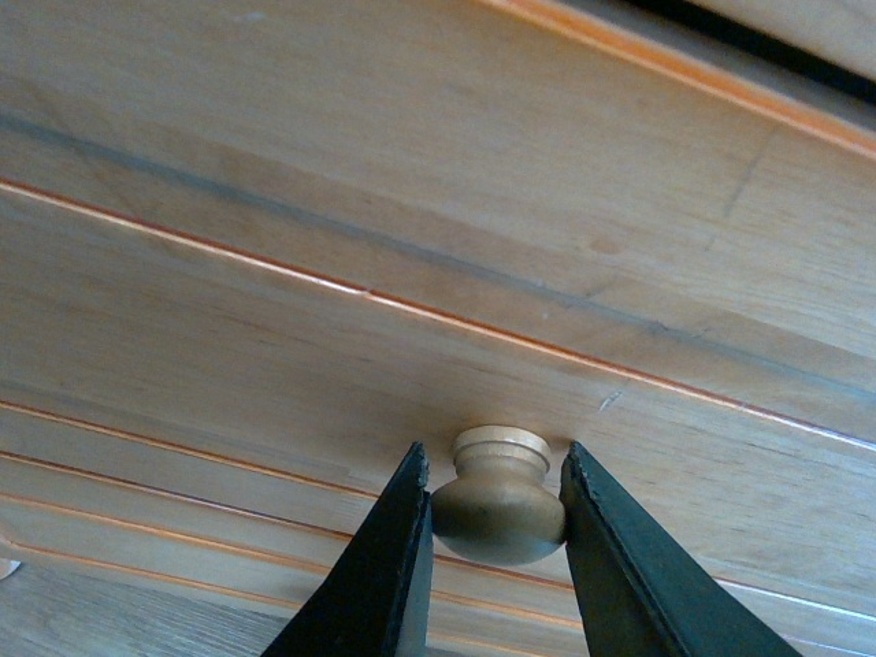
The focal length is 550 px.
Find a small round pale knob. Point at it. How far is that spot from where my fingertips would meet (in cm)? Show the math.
Where the fingertips would meet: pixel (481, 457), depth ~ 10.0 cm
Small round pale knob: pixel (494, 516), depth ~ 8.4 cm
Ahead = object depth - fingertip depth = 8.4 - 10.0 = -1.6 cm
Right of the fingertips ~ 0.1 cm
Down from the fingertips ~ 0.6 cm
Total distance = sqrt(ahead**2 + right**2 + down**2) = sqrt((-1.6)**2 + 0.1**2 + 0.6**2) = 1.7 cm
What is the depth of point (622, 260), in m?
0.06
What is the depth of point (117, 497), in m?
0.15
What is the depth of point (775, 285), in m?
0.06
